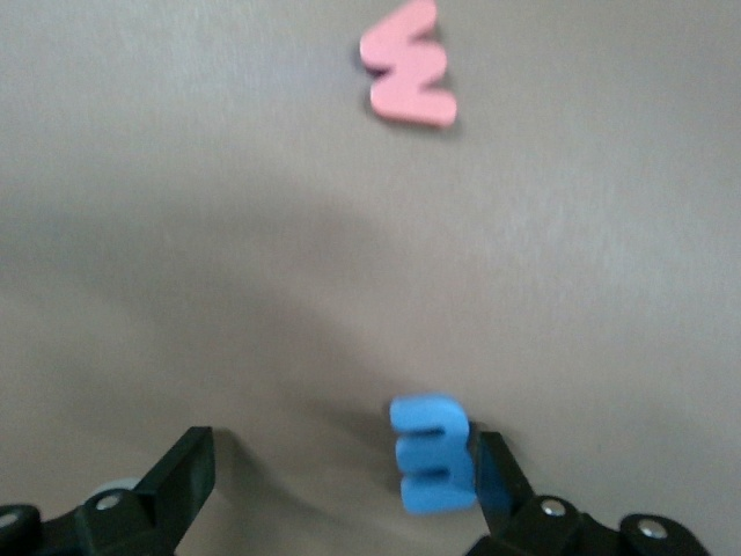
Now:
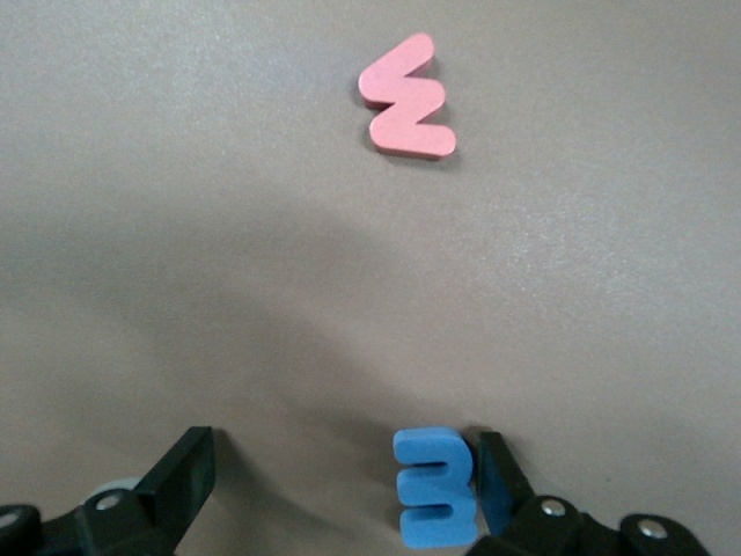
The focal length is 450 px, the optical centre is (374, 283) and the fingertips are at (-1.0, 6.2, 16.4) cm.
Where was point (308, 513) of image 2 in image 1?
[307, 503]
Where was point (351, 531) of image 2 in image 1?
[350, 519]
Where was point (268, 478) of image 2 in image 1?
[267, 468]
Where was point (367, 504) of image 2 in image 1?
[365, 492]
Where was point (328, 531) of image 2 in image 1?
[326, 520]
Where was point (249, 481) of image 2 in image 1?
[249, 470]
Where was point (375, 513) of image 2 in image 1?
[373, 501]
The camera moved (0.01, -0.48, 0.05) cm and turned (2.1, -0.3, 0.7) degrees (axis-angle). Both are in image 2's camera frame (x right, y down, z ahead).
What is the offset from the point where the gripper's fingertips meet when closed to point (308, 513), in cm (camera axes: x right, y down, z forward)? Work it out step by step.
Match in image 1: (307, 503)
Lens distortion: too large to triangulate
Estimated depth ~ 14.5 cm
Right of the camera = (x - centre x) * depth / focal length = (308 - 374) * 14.5 / 450 = -2.1 cm
Down from the camera = (y - centre y) * depth / focal length = (513 - 283) * 14.5 / 450 = 7.4 cm
Offset = (right, down, depth) - fingertips = (-2.1, 7.4, 14.5) - (-1.0, 6.2, 16.4) = (-1.1, 1.2, -1.9) cm
Is that point where the fingertips would close? maybe
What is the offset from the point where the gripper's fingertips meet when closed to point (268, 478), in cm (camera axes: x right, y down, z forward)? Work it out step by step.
Match in image 1: (267, 468)
Lens distortion: too large to triangulate
Estimated depth ~ 14.4 cm
Right of the camera = (x - centre x) * depth / focal length = (268 - 374) * 14.4 / 450 = -3.4 cm
Down from the camera = (y - centre y) * depth / focal length = (478 - 283) * 14.4 / 450 = 6.2 cm
Offset = (right, down, depth) - fingertips = (-3.4, 6.2, 14.4) - (-1.0, 6.2, 16.4) = (-2.4, 0.0, -2.0) cm
Is that point where the fingertips would close? maybe
